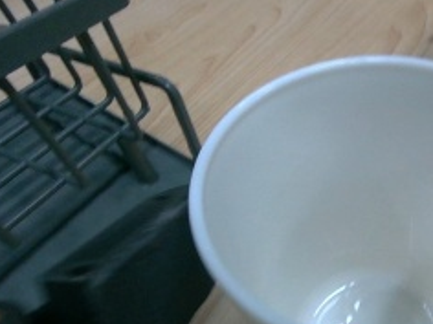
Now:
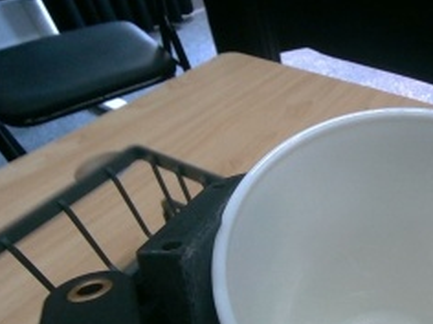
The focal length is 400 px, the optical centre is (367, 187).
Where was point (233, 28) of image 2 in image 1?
out of view
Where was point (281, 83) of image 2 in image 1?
out of view
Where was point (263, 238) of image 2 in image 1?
moved
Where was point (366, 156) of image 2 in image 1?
moved
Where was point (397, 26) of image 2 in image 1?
out of view
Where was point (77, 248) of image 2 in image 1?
out of view
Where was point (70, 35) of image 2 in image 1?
out of view
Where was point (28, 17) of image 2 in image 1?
out of view
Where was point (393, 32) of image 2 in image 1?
out of view
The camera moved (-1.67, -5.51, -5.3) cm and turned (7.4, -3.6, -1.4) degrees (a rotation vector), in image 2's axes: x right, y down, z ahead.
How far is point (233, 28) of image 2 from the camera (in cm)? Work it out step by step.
Match in image 1: out of view, so can't triangulate
Estimated depth ≈ 131.4 cm
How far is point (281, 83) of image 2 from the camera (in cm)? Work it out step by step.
Match in image 1: out of view, so can't triangulate
Estimated depth ≈ 47.7 cm
